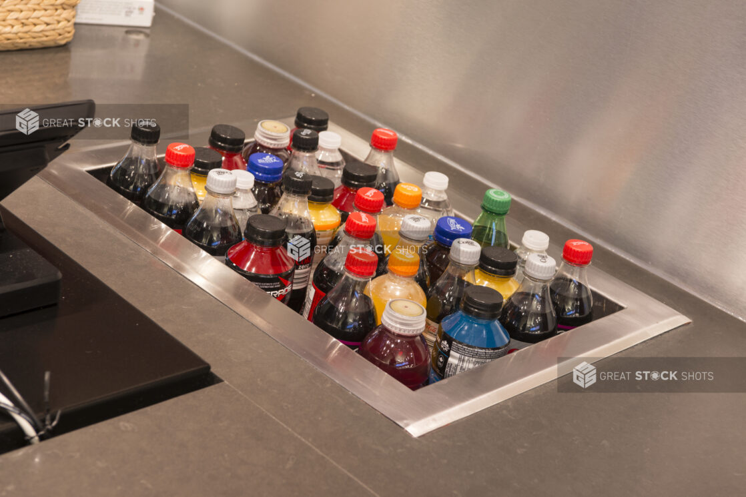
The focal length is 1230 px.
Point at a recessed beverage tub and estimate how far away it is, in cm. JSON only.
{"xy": [339, 360], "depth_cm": 109.0}
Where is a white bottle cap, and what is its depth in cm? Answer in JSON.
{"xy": [404, 316], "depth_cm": 109.8}
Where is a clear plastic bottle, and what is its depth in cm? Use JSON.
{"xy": [298, 232], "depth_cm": 124.9}
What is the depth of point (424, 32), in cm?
157.6
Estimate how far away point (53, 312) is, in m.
1.046
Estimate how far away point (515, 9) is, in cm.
146.7
